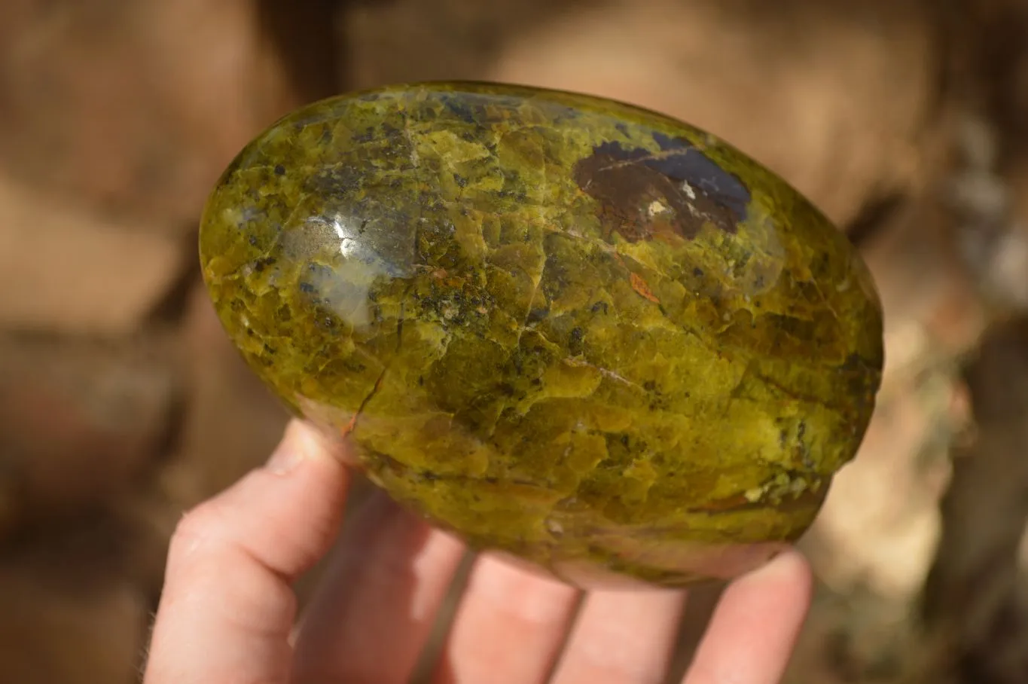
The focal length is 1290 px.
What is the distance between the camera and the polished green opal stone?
roughly 0.211 m
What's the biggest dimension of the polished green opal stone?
roughly 0.115 m
